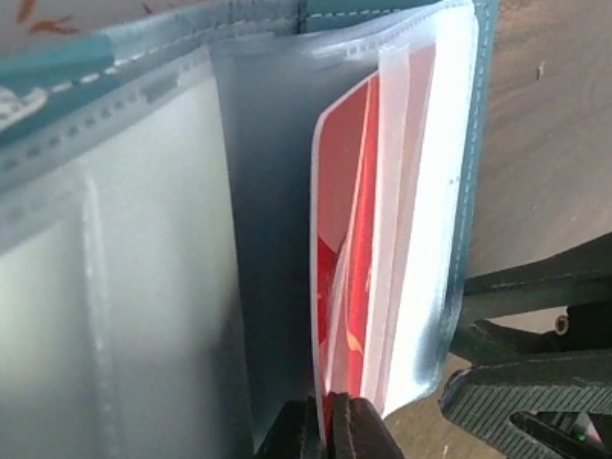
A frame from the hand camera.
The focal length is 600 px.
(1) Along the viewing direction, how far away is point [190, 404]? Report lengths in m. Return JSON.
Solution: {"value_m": 0.082}
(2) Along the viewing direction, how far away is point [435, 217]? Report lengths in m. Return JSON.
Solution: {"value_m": 0.120}
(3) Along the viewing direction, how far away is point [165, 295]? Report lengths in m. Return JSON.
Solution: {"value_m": 0.074}
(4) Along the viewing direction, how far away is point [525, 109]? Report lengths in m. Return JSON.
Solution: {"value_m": 0.181}
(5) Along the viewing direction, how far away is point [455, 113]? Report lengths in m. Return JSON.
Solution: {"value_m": 0.113}
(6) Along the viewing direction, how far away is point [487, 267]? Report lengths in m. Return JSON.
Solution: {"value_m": 0.199}
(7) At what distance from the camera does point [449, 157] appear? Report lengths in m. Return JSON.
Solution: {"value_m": 0.116}
